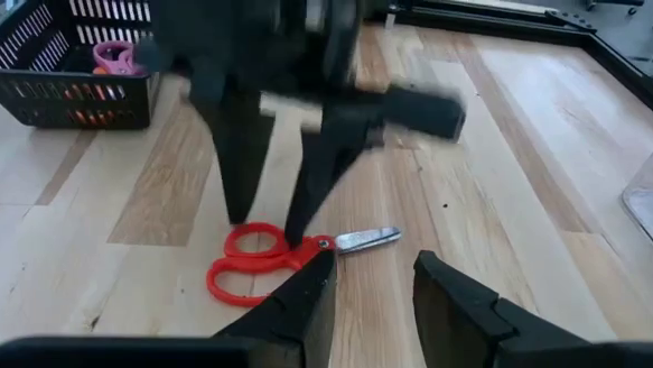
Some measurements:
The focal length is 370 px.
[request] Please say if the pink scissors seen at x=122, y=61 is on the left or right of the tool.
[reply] Left
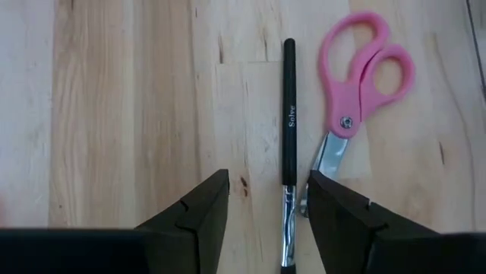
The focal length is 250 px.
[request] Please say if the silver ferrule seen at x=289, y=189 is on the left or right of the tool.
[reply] Right
